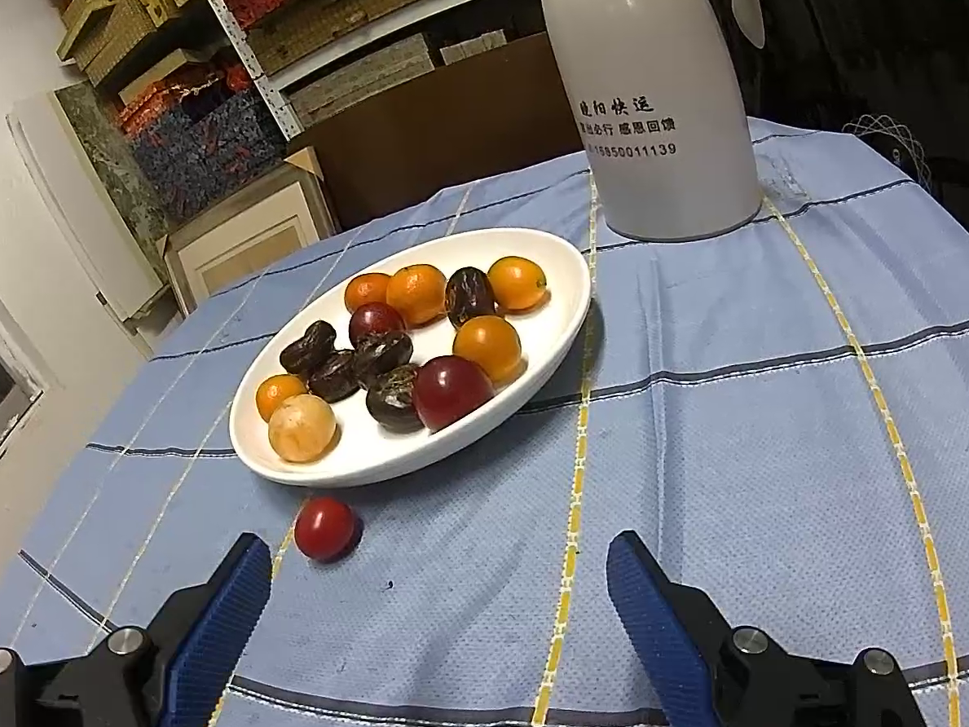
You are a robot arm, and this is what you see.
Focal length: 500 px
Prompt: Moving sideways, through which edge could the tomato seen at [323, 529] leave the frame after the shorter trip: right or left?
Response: left

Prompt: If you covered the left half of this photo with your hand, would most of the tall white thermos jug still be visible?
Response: yes

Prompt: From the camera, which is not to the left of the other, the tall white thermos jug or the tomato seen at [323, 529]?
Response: the tall white thermos jug

